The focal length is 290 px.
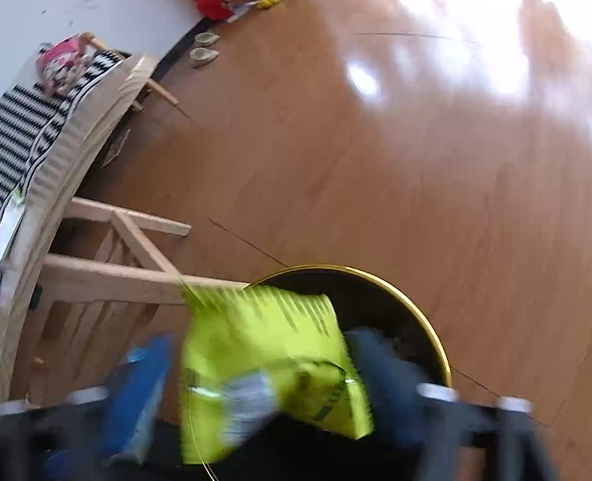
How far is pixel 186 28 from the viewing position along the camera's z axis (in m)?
1.711

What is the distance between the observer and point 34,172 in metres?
0.854

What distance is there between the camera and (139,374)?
2.99 inches

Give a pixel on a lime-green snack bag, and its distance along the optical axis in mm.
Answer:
(263, 359), 91 mm

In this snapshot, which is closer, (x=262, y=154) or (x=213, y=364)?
(x=213, y=364)

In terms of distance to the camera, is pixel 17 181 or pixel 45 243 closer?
pixel 45 243

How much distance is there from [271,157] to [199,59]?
1170 millimetres

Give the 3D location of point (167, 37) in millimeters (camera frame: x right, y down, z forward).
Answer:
(-896, -1548, 1649)

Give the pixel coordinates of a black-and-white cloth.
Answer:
(10, 139)

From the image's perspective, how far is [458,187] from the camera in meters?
0.496

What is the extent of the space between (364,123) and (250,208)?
1.165 ft

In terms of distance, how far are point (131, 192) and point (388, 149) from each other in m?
1.065

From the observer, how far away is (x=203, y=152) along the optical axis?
950 mm

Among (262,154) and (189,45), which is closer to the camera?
(262,154)

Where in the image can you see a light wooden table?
[91,130]

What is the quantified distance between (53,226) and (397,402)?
256mm

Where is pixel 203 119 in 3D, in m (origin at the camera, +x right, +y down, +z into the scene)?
(-0.356, -0.491, 1.065)

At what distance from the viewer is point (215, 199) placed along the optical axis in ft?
2.643

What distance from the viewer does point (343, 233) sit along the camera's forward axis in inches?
22.59

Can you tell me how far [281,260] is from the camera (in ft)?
2.009
